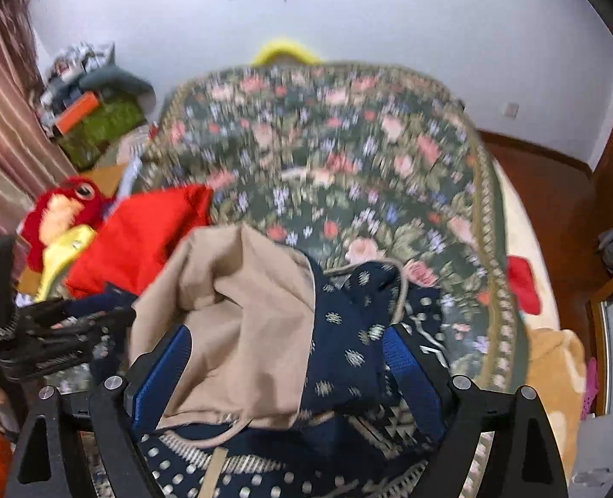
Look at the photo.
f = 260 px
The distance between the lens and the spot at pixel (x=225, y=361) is 0.210 m.
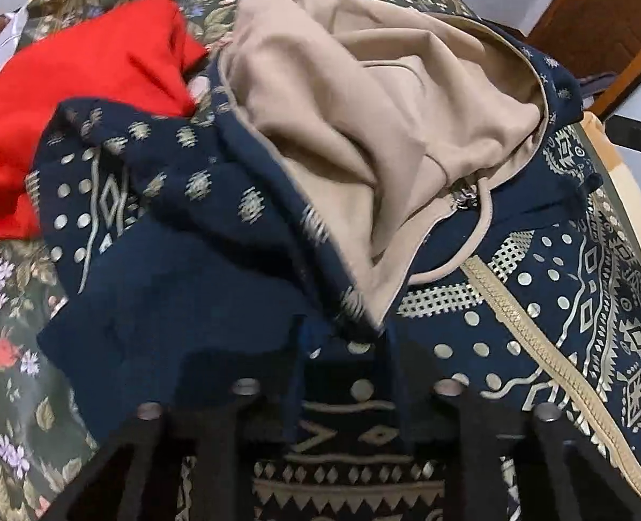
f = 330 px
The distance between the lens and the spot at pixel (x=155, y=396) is 0.119 m.
